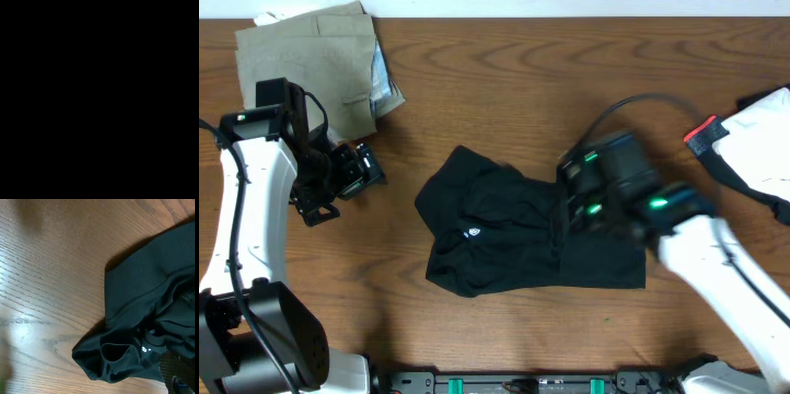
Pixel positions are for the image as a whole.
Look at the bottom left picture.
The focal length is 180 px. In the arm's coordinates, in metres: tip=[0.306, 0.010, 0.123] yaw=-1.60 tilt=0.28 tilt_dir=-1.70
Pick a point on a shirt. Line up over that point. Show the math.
Shirt: pixel (164, 313)
Going straight down, the gripper lands at: (47, 273)
Offset right in the image ≈ 0.170 m
Offset up in the image ≈ -0.072 m
Image right, in the arm's axes = (cos(yaw), sin(yaw)) = (cos(-1.60), sin(-1.60)) = (-0.029, -1.000)
Image up, in the arm's axes = (-sin(yaw), cos(yaw)) = (1.000, -0.029)
Move = offset right × image right + offset up × image up = 0.170 × (-0.029, -1.000) + (-0.072) × (1.000, -0.029) = (-0.077, -0.168) m
Target = tip + move = (0.306, 0.010) + (-0.077, -0.168) = (0.229, -0.158) m
Distance to move = √((-0.077)² + (-0.168)²) = 0.185 m
Lined up before moving (within 0.02 m)? 0.185 ≥ 0.02, so no
